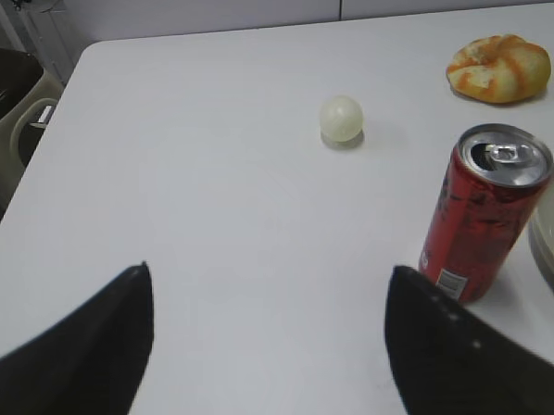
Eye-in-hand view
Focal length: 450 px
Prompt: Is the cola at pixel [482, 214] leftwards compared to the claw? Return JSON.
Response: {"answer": false}

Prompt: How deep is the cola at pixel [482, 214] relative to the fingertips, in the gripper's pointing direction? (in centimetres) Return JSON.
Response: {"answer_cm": 16.0}

